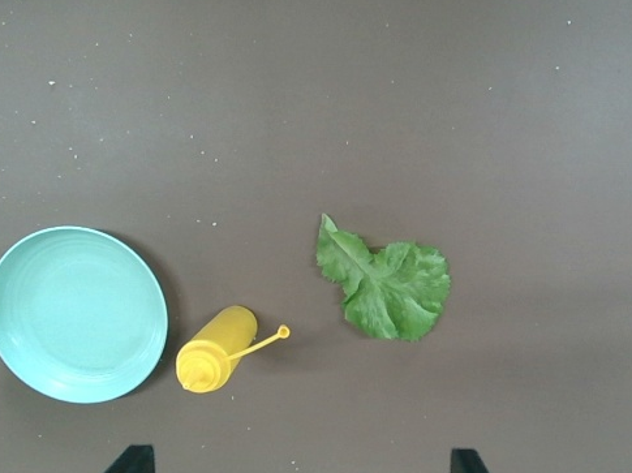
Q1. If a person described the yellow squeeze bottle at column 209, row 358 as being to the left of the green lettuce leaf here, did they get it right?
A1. Yes.

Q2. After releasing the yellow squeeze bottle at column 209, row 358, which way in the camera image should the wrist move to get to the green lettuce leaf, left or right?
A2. Right.

